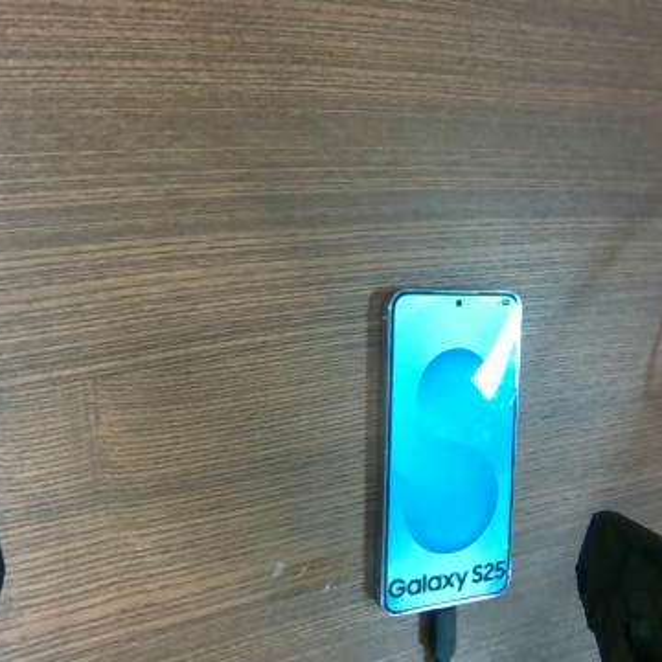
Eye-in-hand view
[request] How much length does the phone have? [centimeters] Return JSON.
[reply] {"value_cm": 14.4}
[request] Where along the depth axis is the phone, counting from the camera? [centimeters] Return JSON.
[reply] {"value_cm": 26.8}
